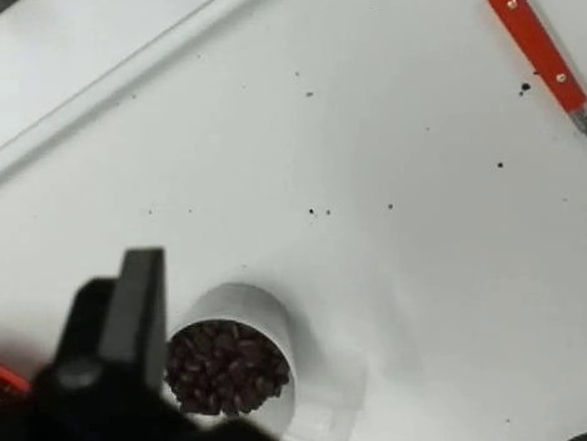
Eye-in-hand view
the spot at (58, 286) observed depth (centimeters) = 58.8
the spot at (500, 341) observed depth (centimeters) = 58.2
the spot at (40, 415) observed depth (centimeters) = 11.3
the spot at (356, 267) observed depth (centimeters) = 57.6
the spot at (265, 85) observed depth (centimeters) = 55.5
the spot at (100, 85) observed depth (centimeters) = 54.1
